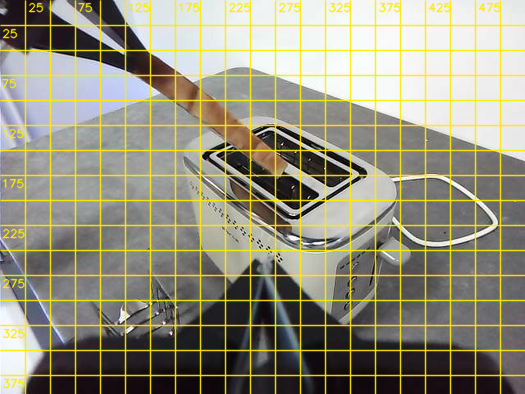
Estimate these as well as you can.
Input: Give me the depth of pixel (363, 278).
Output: About 40.2 centimetres.
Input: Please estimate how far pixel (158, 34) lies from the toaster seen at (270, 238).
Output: About 134.6 centimetres.
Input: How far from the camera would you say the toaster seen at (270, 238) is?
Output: About 35.0 centimetres.
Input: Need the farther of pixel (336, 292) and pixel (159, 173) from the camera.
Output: Pixel (159, 173).
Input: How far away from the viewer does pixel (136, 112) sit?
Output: About 92.1 centimetres.
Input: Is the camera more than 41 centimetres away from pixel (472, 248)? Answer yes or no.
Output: Yes.
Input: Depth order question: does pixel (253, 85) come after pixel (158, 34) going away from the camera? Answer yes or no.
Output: No.
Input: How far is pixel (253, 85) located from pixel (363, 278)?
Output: About 74.8 centimetres.
